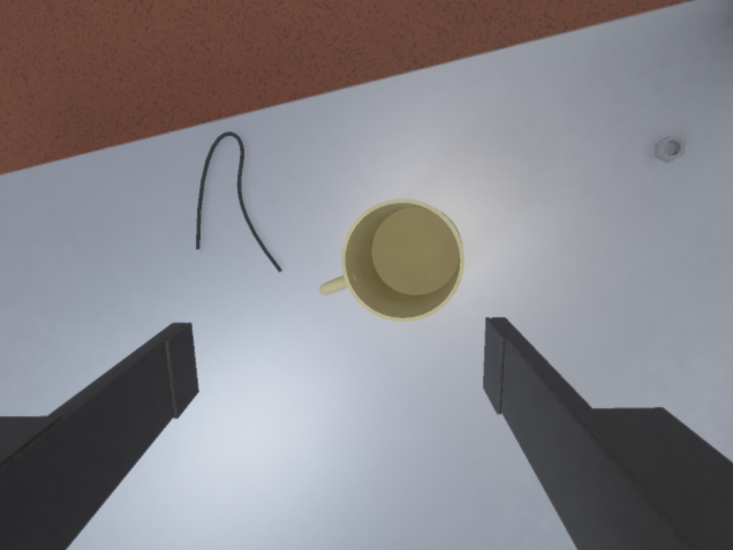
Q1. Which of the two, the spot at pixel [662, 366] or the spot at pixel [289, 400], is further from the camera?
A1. The spot at pixel [289, 400].

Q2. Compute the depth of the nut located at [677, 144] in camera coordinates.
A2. 38.2 cm.

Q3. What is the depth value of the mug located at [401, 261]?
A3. 44.1 cm.

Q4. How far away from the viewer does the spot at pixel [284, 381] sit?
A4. 48.5 cm.

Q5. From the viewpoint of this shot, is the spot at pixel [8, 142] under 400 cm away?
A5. Yes.

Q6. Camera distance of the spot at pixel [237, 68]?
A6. 133.4 cm.

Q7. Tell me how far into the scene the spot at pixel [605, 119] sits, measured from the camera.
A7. 39.5 cm.

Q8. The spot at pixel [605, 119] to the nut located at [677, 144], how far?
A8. 6.1 cm.

